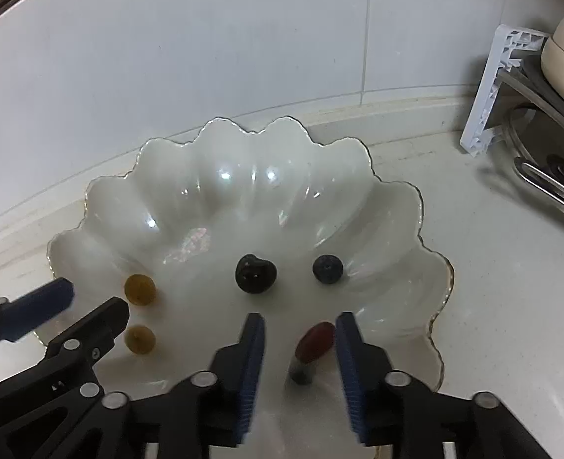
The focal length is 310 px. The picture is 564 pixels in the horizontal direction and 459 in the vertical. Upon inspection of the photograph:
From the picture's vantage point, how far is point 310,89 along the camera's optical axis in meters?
0.271

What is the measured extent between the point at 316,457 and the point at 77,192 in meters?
0.311

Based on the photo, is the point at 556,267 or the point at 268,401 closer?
the point at 268,401

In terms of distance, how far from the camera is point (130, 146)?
0.260 m

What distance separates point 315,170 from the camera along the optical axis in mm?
243

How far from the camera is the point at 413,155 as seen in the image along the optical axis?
1.040ft

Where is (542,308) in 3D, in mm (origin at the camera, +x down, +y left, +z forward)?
(70, -236, 195)

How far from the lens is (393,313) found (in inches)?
7.02

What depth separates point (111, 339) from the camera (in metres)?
0.115

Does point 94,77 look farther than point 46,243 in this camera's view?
No

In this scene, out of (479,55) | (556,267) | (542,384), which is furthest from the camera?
(479,55)

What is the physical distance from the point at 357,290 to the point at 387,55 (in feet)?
0.747

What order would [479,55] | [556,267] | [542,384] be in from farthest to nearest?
[479,55], [556,267], [542,384]

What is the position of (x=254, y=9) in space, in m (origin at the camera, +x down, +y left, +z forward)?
(-0.174, 0.025, 0.195)

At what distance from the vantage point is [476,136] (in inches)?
11.17

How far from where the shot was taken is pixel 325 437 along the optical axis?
138 millimetres

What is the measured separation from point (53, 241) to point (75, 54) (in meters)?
0.150

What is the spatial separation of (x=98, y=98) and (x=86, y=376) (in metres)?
0.224

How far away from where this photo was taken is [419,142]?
0.329 m

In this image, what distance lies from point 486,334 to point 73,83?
39.6 centimetres

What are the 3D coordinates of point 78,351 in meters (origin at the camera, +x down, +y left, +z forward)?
(0.044, 0.076, 0.088)

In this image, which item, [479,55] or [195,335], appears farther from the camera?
[479,55]

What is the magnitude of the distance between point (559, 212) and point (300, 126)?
32.4 centimetres
